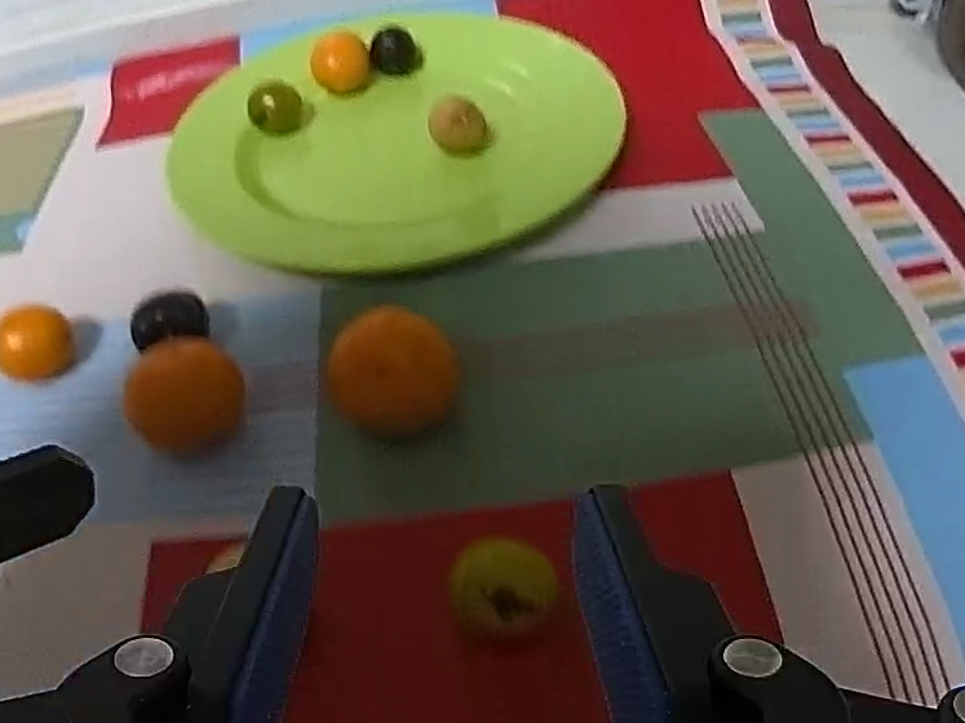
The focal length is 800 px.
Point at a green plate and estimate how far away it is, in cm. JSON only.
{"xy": [352, 194], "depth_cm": 35.7}
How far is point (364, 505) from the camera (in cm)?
24.5
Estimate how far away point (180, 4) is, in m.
0.46
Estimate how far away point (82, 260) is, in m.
0.35
